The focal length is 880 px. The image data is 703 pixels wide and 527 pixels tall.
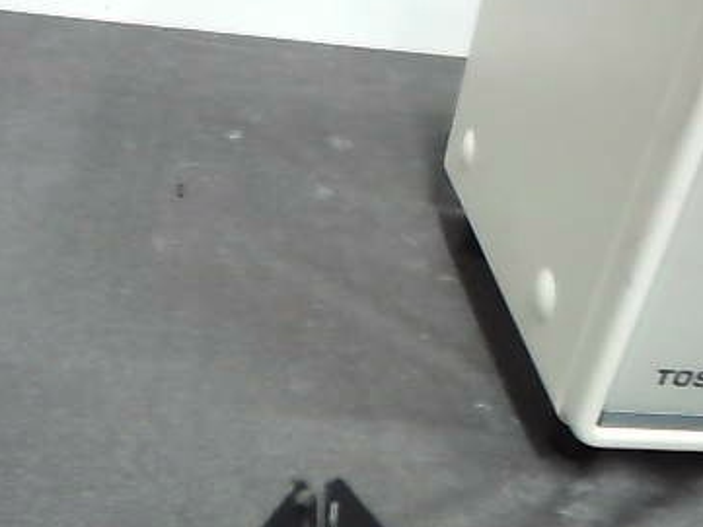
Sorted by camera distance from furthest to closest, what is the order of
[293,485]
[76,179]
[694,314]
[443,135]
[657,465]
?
[443,135], [76,179], [657,465], [293,485], [694,314]

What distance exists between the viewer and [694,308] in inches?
10.32

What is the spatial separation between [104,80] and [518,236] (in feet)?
1.103

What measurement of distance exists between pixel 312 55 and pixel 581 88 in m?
0.402

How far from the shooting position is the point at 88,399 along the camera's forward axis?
1.001 ft

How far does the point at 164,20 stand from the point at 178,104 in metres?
0.154

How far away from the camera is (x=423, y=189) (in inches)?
19.42

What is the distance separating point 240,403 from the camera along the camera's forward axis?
1.034 ft

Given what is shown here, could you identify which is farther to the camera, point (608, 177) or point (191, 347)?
point (191, 347)

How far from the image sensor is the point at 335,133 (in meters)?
0.545

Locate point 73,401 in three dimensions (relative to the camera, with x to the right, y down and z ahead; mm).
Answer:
(-97, 48, 303)

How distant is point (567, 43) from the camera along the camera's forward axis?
305mm

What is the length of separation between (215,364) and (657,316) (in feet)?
0.522

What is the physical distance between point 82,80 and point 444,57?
0.286 meters

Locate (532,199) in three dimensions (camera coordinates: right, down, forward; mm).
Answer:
(66, -23, 326)

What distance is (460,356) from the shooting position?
0.360m

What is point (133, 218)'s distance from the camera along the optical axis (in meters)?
0.419

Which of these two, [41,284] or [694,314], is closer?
[694,314]

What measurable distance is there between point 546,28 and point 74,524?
0.761 feet

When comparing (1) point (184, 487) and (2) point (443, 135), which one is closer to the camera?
(1) point (184, 487)

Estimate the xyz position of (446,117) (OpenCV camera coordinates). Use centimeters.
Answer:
(6.3, -9.7, 59.5)

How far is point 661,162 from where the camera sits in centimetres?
23.9

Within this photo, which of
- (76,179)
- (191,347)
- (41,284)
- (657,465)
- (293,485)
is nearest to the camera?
(293,485)
